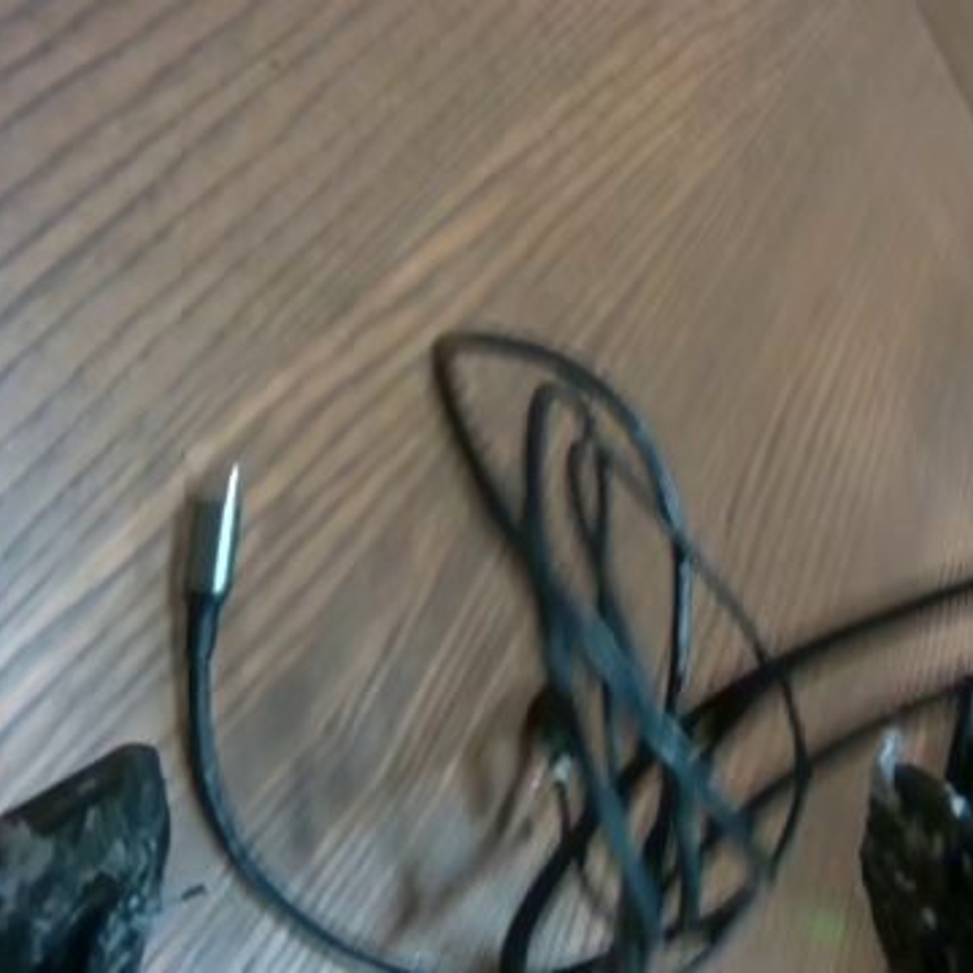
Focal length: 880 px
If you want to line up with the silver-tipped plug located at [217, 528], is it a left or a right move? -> left
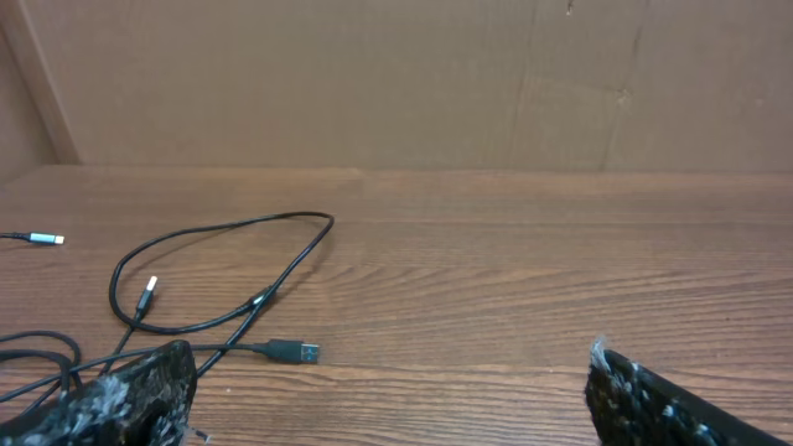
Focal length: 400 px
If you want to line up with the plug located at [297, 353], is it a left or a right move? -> left
